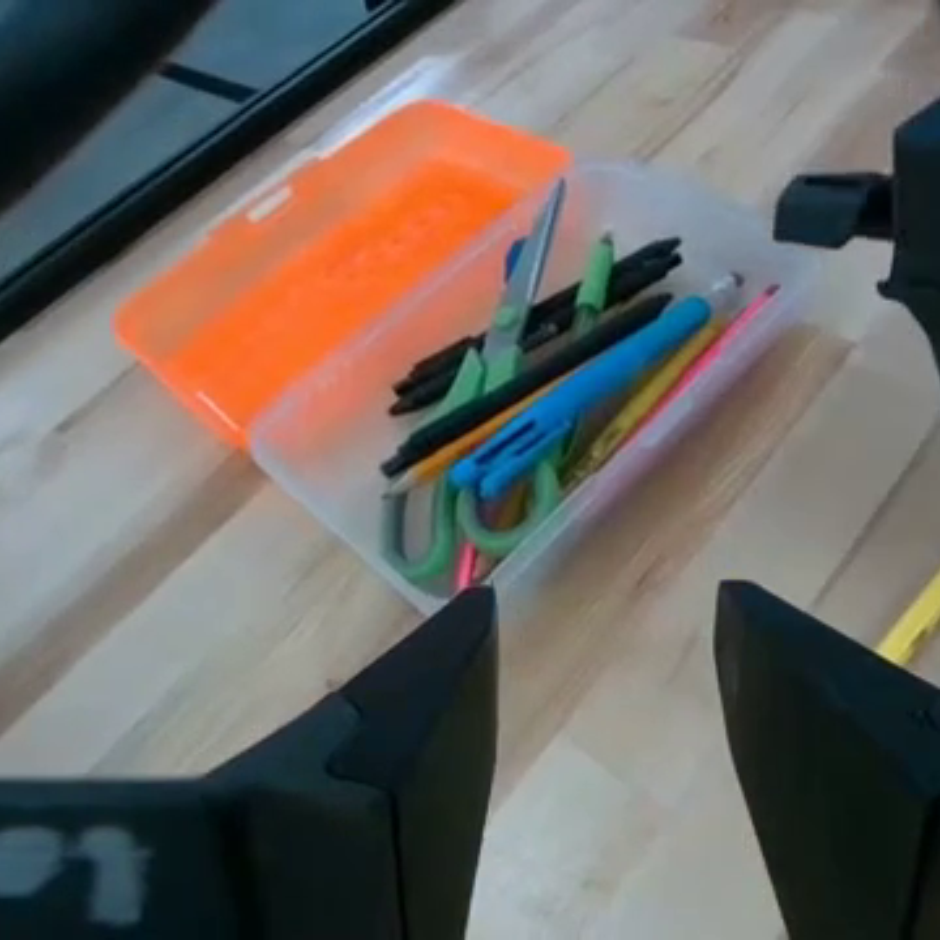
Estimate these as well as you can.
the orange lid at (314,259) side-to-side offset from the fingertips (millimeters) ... 132 to the left
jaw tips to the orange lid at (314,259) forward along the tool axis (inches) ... 14.6
